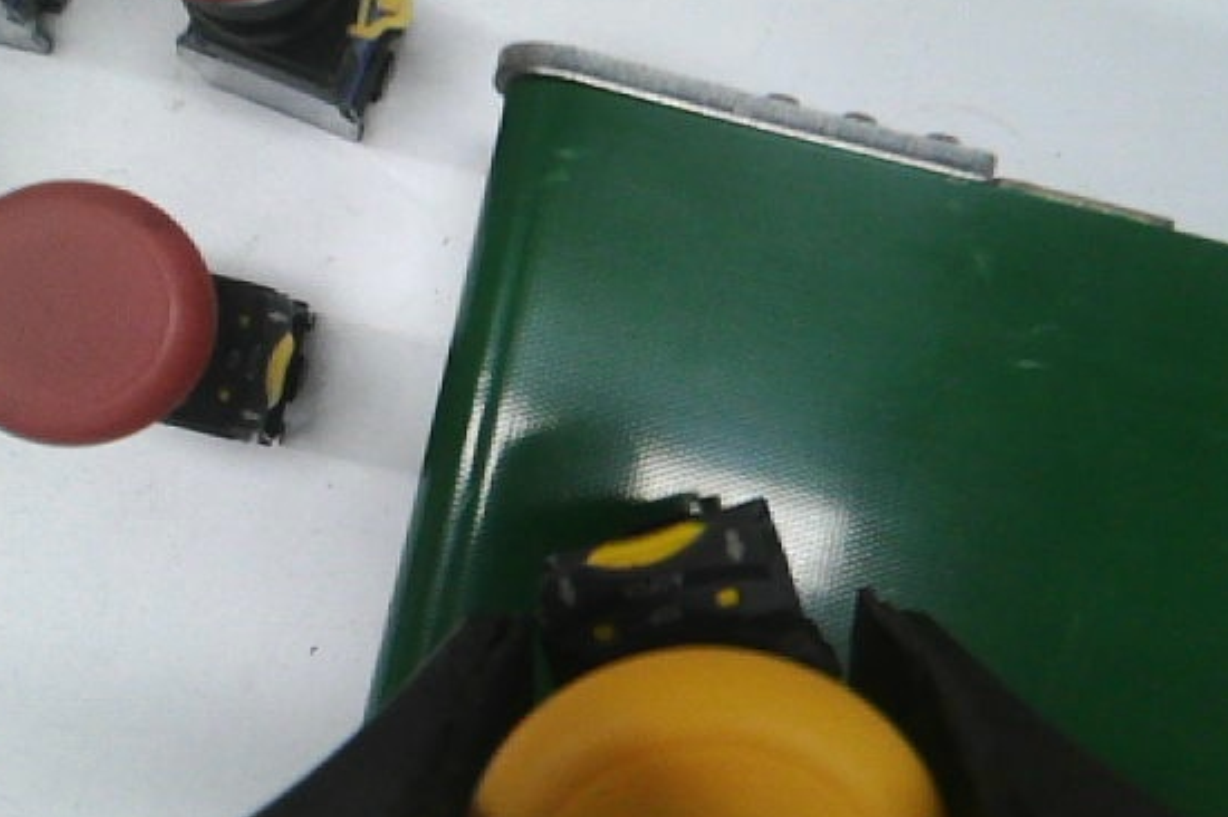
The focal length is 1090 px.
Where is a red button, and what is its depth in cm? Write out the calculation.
Position in the image: (92, 289)
Edge pixels: (93, 184), (93, 440)
Span in pixels = 440 - 184 = 256 px
True span ~ 3.6 cm
Depth = focal length * true span / span in pixels = 1090 * 3.6 / 256 = 15.3 cm
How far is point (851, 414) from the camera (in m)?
0.17
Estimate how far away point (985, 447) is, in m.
0.18
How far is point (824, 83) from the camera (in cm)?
25.0
